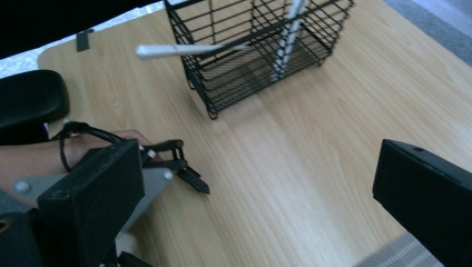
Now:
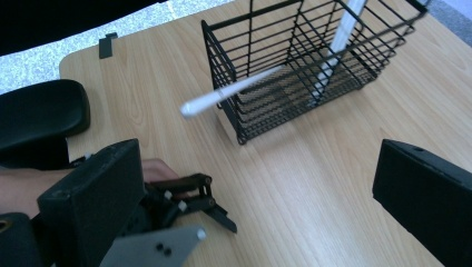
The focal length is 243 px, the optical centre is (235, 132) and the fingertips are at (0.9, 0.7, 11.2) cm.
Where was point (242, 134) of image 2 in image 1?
[210, 105]
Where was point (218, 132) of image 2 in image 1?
[192, 110]
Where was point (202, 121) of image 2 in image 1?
[176, 102]
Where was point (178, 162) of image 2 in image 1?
[154, 138]
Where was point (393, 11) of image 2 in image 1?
out of view
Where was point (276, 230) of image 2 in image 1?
[246, 191]
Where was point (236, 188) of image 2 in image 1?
[209, 158]
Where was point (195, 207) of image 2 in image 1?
[168, 166]
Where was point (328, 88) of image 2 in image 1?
[289, 64]
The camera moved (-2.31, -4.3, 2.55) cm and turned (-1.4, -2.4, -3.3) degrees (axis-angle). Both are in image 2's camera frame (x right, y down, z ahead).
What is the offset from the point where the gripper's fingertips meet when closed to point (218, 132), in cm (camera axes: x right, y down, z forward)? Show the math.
In image 1: (192, 110)
Lens distortion: small
With the camera's turn undone = (192, 110) rotated by (1.4, 2.4, 3.3) degrees = (204, 102)
Shift in y = 102 - 132 = -30 px
Pixels from centre = 102 - 132 = -30 px
Depth = (focal length * move down - pixels from centre * move ahead) / shift = (243 * (-4.3) - (-30) * 2.55) / (-30) = (-1044.9 - (-76.5)) / (-30) = -968.4 / (-30) = 32.3 cm
Right of the camera = (x - centre x) * depth / focal length = (218 - 235) * 32.3 / 243 = -2.3 cm
Down from the camera = (y - centre y) * depth / focal length = (132 - 132) * 32.3 / 243 = 0.0 cm
Offset = (right, down, depth) - fingertips = (-2.3, 0.0, 32.3) - (0.9, 0.7, 11.2) = (-3.2, -0.7, 21.1) cm
Would closing now pinch that exact spot? no
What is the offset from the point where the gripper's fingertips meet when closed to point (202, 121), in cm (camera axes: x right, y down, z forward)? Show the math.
In image 1: (176, 102)
Lens distortion: small
With the camera's turn undone = (176, 102) rotated by (1.4, 2.4, 3.3) degrees = (188, 93)
Shift in y = 93 - 121 = -28 px
Pixels from centre = 93 - 132 = -39 px
Depth = (focal length * move down - pixels from centre * move ahead) / shift = (243 * (-4.3) - (-39) * 2.55) / (-28) = (-1044.9 - (-99.45)) / (-28) = -945.45 / (-28) = 33.8 cm
Right of the camera = (x - centre x) * depth / focal length = (202 - 235) * 33.8 / 243 = -4.6 cm
Down from the camera = (y - centre y) * depth / focal length = (121 - 132) * 33.8 / 243 = -1.5 cm
Offset = (right, down, depth) - fingertips = (-4.6, -1.5, 33.8) - (0.9, 0.7, 11.2) = (-5.5, -2.2, 22.6) cm
Would closing now pinch that exact spot? no
